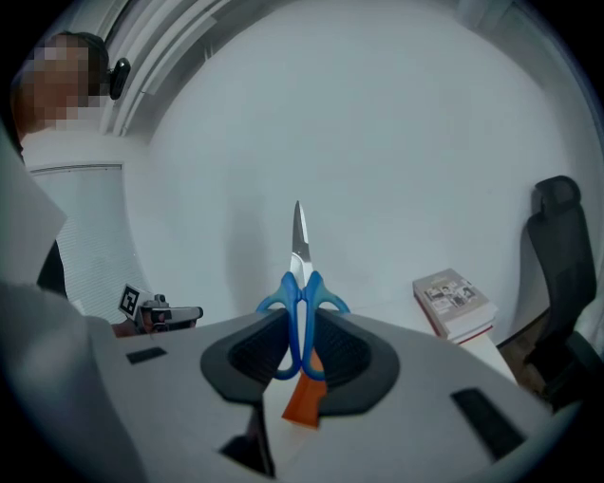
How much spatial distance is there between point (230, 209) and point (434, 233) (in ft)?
2.858

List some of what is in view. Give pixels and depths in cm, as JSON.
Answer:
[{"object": "handles", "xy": [289, 290], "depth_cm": 11.2}]

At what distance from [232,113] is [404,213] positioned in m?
0.892

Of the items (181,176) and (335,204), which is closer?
(335,204)

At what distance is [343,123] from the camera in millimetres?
412

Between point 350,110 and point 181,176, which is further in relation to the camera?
point 181,176

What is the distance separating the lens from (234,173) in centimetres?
59.9

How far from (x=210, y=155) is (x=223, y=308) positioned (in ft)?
3.180

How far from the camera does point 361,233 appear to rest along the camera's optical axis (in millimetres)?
491

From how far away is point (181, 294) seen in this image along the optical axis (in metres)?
0.803

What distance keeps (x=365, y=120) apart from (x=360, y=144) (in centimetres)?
9.9

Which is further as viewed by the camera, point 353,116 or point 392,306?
point 392,306

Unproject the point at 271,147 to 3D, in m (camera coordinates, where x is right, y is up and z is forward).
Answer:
(-0.127, 0.384, 0.517)

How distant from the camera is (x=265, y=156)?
0.533m

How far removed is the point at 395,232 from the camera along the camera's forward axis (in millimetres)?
450

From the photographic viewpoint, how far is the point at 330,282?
22.68 inches

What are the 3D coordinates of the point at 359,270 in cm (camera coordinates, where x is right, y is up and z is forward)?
(22.1, -11.4, 52.6)

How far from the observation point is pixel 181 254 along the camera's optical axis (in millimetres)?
865
